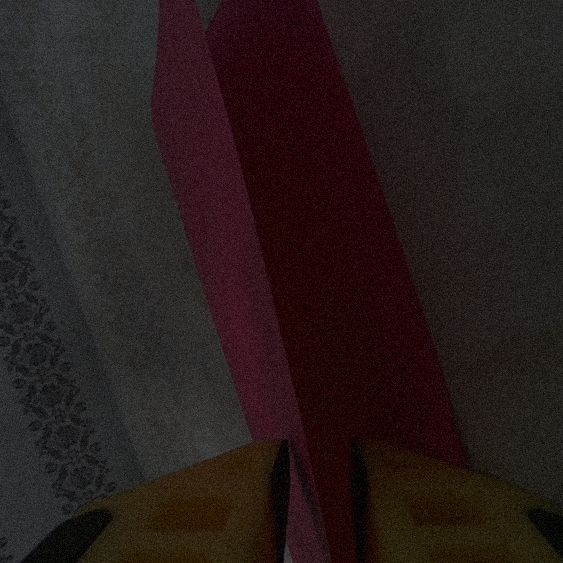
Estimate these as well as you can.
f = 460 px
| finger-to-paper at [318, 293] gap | 37 mm |
